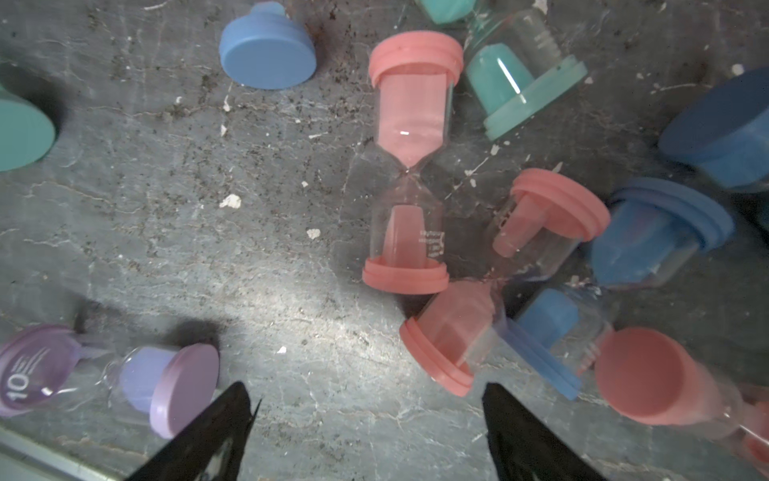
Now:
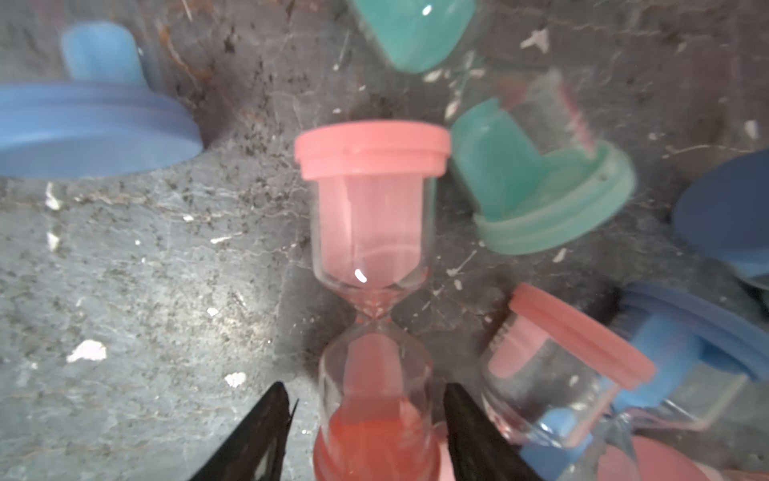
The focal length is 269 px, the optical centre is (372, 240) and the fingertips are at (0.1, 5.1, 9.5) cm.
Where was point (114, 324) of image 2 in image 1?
[247, 186]
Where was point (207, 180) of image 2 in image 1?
[311, 97]
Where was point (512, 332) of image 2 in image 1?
[514, 212]
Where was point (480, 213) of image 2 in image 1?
[487, 116]
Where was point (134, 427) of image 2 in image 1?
[249, 257]
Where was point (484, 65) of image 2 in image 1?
[488, 9]
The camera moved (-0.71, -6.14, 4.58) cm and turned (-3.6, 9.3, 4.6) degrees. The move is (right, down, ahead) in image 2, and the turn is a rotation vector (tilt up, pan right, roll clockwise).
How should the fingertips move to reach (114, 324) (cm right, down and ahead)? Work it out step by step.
Match in image 1: (247, 186)
Lens distortion: small, but non-square pixels can throw off triangulation
Depth ≈ 9.8 cm
Right of the camera ≈ -9.4 cm
Down from the camera ≈ 2.9 cm
From the fingertips = (right, down, depth) - fingertips = (-9.4, 2.9, 9.8) - (0.1, 5.1, 9.5) = (-9.5, -2.2, 0.3) cm
If I closed now, would that point be between the fingertips? no
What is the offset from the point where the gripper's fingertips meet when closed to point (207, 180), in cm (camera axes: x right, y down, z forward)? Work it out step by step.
Match in image 1: (311, 97)
Lens distortion: small, but non-square pixels can throw off triangulation
Depth ≈ 9.4 cm
Right of the camera = (x - centre x) · depth / focal length = (207 - 372) · 9.4 / 269 = -5.8 cm
Down from the camera = (y - centre y) · depth / focal length = (180 - 240) · 9.4 / 269 = -2.1 cm
From the fingertips = (right, down, depth) - fingertips = (-5.8, -2.1, 9.4) - (0.1, 5.1, 9.5) = (-5.9, -7.2, -0.1) cm
If I closed now, would that point be between the fingertips? no
